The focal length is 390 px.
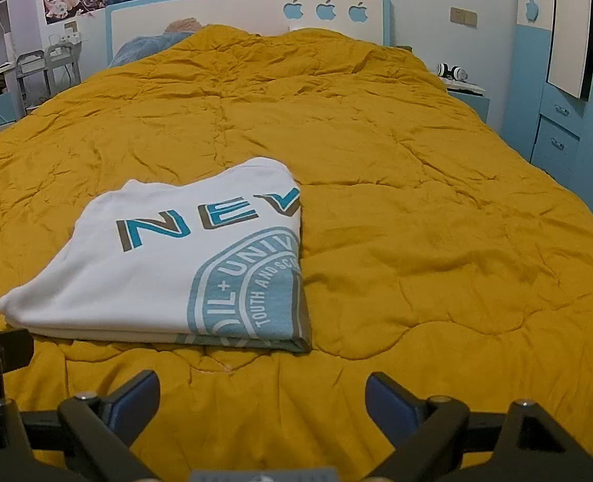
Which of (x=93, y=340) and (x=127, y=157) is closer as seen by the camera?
(x=93, y=340)

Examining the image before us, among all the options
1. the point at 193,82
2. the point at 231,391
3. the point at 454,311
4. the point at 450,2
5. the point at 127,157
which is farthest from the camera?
the point at 450,2

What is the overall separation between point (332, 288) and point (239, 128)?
1.942ft

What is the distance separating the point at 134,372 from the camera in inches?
9.89

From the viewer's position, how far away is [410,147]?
0.721 m

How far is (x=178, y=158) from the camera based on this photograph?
2.275ft

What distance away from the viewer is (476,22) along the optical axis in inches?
72.83

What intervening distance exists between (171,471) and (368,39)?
7.071 feet

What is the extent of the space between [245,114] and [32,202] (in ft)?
1.788

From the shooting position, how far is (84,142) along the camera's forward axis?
2.735 feet

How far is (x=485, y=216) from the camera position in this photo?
48.1 centimetres

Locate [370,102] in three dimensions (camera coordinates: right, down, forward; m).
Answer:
(0.213, -0.397, 1.063)

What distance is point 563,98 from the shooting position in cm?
149.7

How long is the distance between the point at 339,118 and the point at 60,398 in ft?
2.676

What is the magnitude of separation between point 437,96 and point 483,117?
2.486ft

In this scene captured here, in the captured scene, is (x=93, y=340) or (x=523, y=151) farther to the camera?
(x=523, y=151)

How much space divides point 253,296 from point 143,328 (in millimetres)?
88

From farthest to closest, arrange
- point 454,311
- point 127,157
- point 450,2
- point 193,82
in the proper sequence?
point 450,2 > point 193,82 > point 127,157 > point 454,311

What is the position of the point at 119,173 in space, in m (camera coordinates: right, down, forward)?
(-0.310, -0.127, 0.643)

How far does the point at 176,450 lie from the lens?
211mm

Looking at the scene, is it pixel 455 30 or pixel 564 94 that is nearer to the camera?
pixel 564 94

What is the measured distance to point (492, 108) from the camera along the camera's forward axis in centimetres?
212.1

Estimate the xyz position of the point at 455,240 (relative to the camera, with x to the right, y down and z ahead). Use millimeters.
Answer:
(169, -4, 393)
